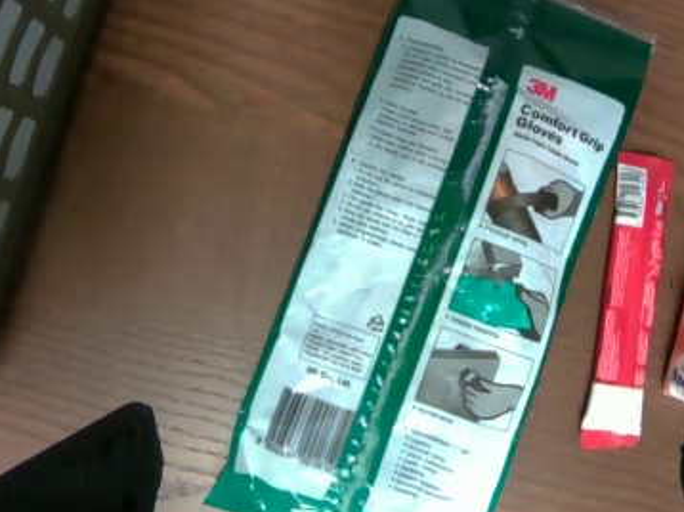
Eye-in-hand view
> How much space is there between your fingertips and the green packet at (x=394, y=384)? Measure in centimeters. Tell me briefly.
21.5 cm.
> Looking at the image, how far left or right of the fingertips is the barcode at (x=308, y=428)? Measure in centimeters. Tell me briefly.
Estimate: 5.2 cm to the left.
> Approach-axis distance from fingertips to the barcode at (x=308, y=428), please. Measure in centimeters. Tell me briefly.
The barcode at (x=308, y=428) is 15.3 cm ahead.
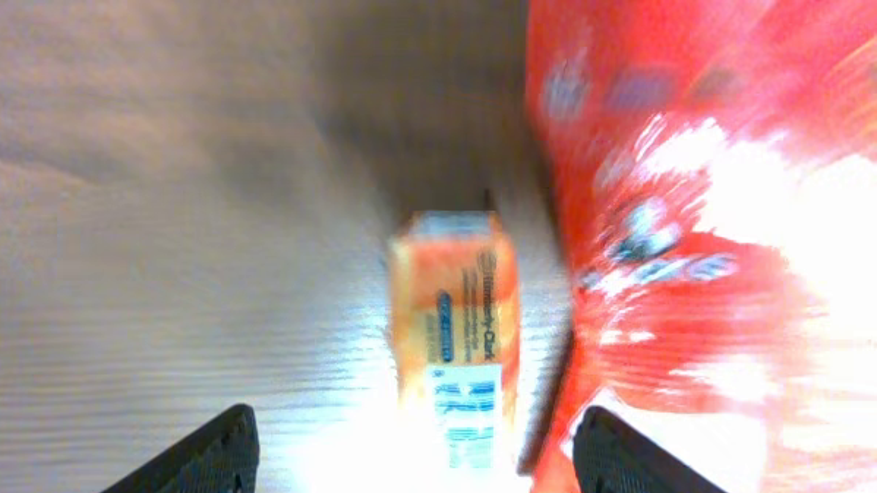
> How much space is there between your fingertips and the barcode at (x=464, y=386)? Measure in centimeters. Tell me briefly.
1.5 cm.
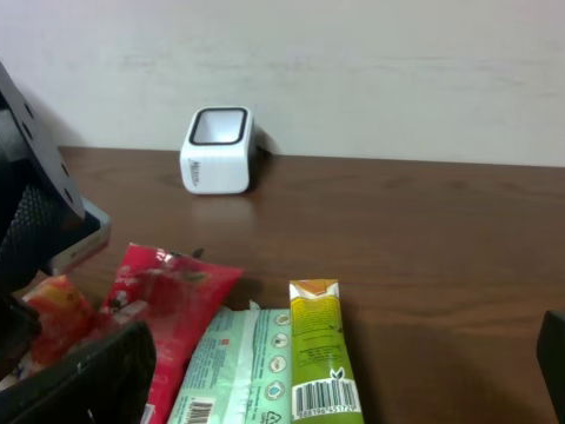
> How much space is there between your fingertips and the green packet at (x=325, y=402)? Measure in centimeters. Tell me briefly.
12.2 cm.
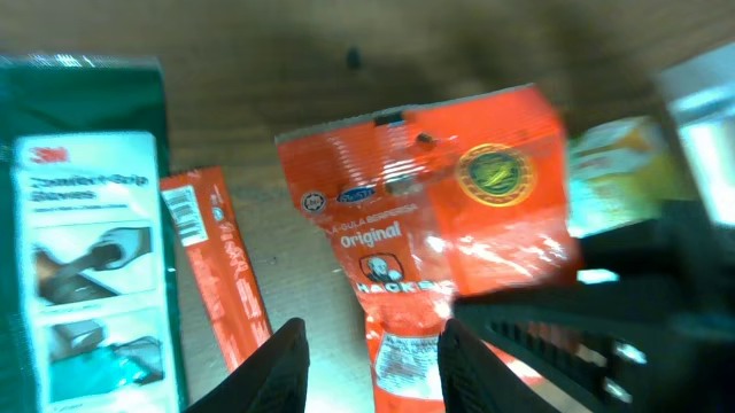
> How much space is there between your fingertips and the orange packet at (x=195, y=194)? Measure in centimeters. Tell me briefly.
15.5 cm.
